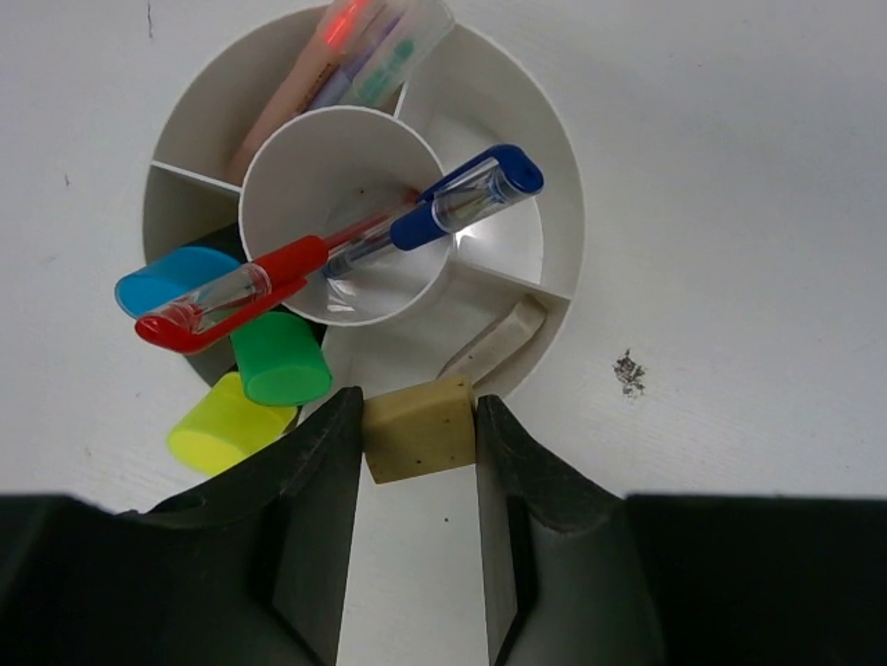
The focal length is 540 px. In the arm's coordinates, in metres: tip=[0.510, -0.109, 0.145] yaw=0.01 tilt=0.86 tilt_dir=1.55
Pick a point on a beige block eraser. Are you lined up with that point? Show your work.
Beige block eraser: pixel (419, 433)
Going straight down, the gripper lands at: (418, 403)
Gap right in the image ≈ 0.000 m
Gap up in the image ≈ -0.006 m
Image right, in the arm's axes = (cos(yaw), sin(yaw)) = (cos(0.01), sin(0.01)) = (1.000, 0.010)
Image up, in the arm's axes = (-sin(yaw), cos(yaw)) = (-0.010, 1.000)
Move = gap right × image right + gap up × image up = 0.000 × (1.000, 0.010) + (-0.006) × (-0.010, 1.000) = (0.000, -0.006) m
New position = tip + move = (0.510, -0.109) + (0.000, -0.006) = (0.510, -0.115) m
Distance to move = √(0.000² + (-0.006)²) = 0.006 m
Lined up (within 0.02 m)? 0.006 < 0.02, so yes
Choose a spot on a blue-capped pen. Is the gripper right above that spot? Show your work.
Blue-capped pen: pixel (464, 193)
Going straight down, the gripper lands at: (418, 403)
Gap right in the image ≈ 0.011 m
Gap up in the image ≈ 0.052 m
Image right, in the arm's axes = (cos(yaw), sin(yaw)) = (cos(0.01), sin(0.01)) = (1.000, 0.010)
Image up, in the arm's axes = (-sin(yaw), cos(yaw)) = (-0.010, 1.000)
Move = gap right × image right + gap up × image up = 0.011 × (1.000, 0.010) + 0.052 × (-0.010, 1.000) = (0.010, 0.052) m
New position = tip + move = (0.510, -0.109) + (0.010, 0.052) = (0.520, -0.057) m
Distance to move = √(0.010² + 0.052²) = 0.053 m
Lined up (within 0.02 m)? 0.053 ≥ 0.02, so no
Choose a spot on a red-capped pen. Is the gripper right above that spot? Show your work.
Red-capped pen: pixel (222, 294)
Going straight down, the gripper lands at: (418, 403)
Gap right in the image ≈ -0.046 m
Gap up in the image ≈ 0.028 m
Image right, in the arm's axes = (cos(yaw), sin(yaw)) = (cos(0.01), sin(0.01)) = (1.000, 0.010)
Image up, in the arm's axes = (-sin(yaw), cos(yaw)) = (-0.010, 1.000)
Move = gap right × image right + gap up × image up = -0.046 × (1.000, 0.010) + 0.028 × (-0.010, 1.000) = (-0.046, 0.028) m
New position = tip + move = (0.510, -0.109) + (-0.046, 0.028) = (0.464, -0.081) m
Distance to move = √((-0.046)² + 0.028²) = 0.054 m
Lined up (within 0.02 m)? 0.054 ≥ 0.02, so no
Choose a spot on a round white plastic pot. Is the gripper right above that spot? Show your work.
Round white plastic pot: pixel (532, 139)
Going straight down, the gripper lands at: (418, 403)
Gap right in the image ≈ 0.039 m
Gap up in the image ≈ 0.086 m
Image right, in the arm's axes = (cos(yaw), sin(yaw)) = (cos(0.01), sin(0.01)) = (1.000, 0.010)
Image up, in the arm's axes = (-sin(yaw), cos(yaw)) = (-0.010, 1.000)
Move = gap right × image right + gap up × image up = 0.039 × (1.000, 0.010) + 0.086 × (-0.010, 1.000) = (0.038, 0.086) m
New position = tip + move = (0.510, -0.109) + (0.038, 0.086) = (0.548, -0.023) m
Distance to move = √(0.038² + 0.086²) = 0.094 m
Lined up (within 0.02 m)? 0.094 ≥ 0.02, so no
